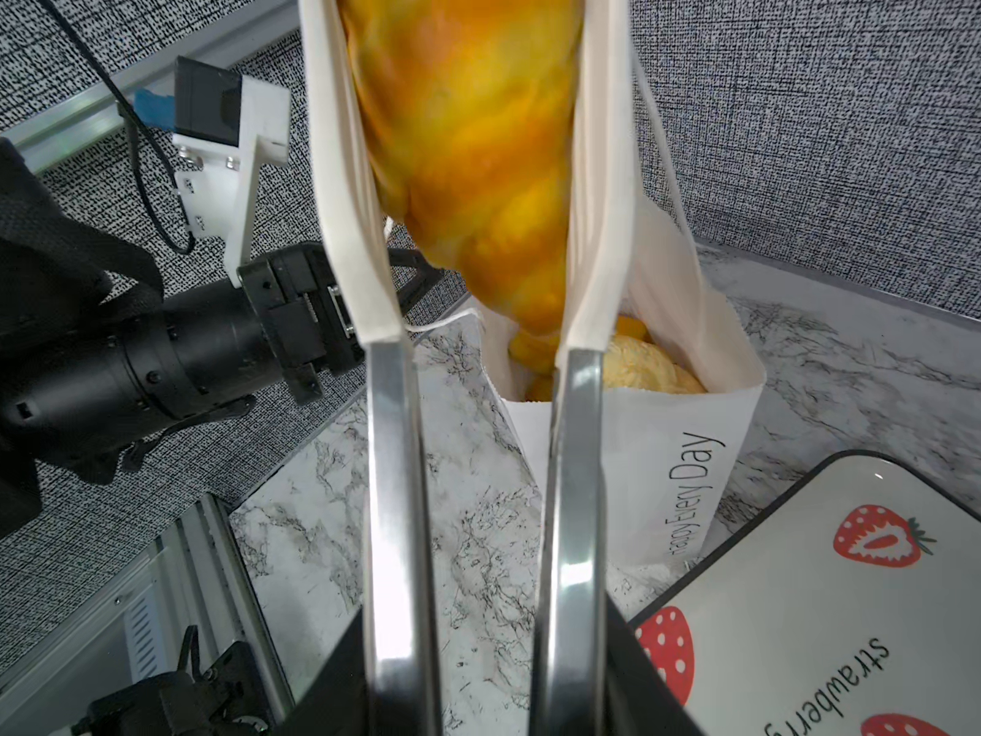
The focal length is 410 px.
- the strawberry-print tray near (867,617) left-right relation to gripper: Right.
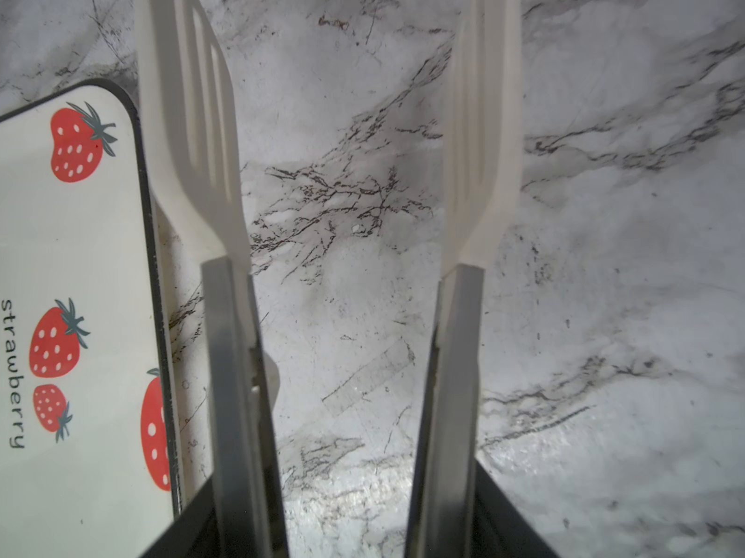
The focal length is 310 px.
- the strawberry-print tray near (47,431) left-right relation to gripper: Left.
